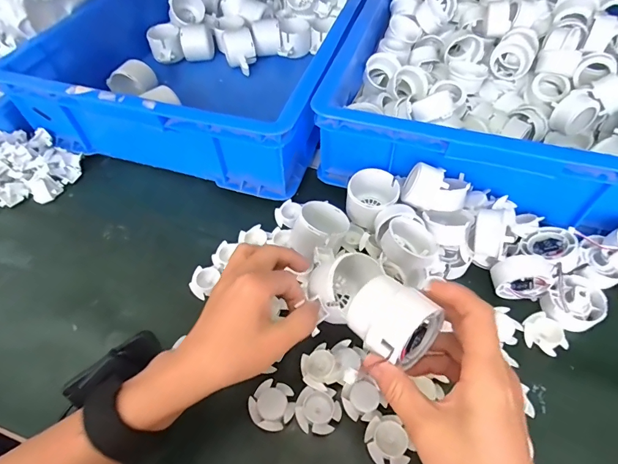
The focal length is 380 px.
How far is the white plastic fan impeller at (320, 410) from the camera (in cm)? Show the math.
Edges: (318, 390), (318, 435)
Physical span: about 4.1 cm
Apparent span = 435 - 390 = 45 px
Distance = focal length * physical span / apparent span = 380 * 4.1 / 45 = 34.6 cm
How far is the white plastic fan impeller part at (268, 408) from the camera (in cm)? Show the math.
Edges: (271, 378), (271, 432)
Physical span: about 4.9 cm
Apparent span = 432 - 378 = 54 px
Distance = focal length * physical span / apparent span = 380 * 4.9 / 54 = 34.5 cm
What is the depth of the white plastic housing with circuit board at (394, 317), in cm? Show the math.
Edges: (351, 298), (431, 345)
Physical span: about 6.5 cm
Apparent span = sqrt((431 - 351)^2 + (345 - 298)^2) = 93 px
Distance = focal length * physical span / apparent span = 380 * 6.5 / 93 = 26.6 cm
